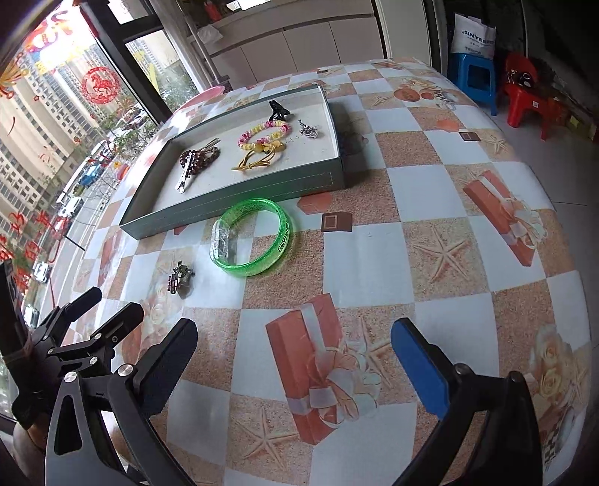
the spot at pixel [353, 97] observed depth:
29.0 centimetres
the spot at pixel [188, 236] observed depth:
23.7 centimetres
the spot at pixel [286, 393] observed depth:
13.3 centimetres
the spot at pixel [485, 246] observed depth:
13.2 centimetres
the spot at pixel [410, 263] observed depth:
15.0 centimetres
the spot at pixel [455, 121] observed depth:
20.1 centimetres
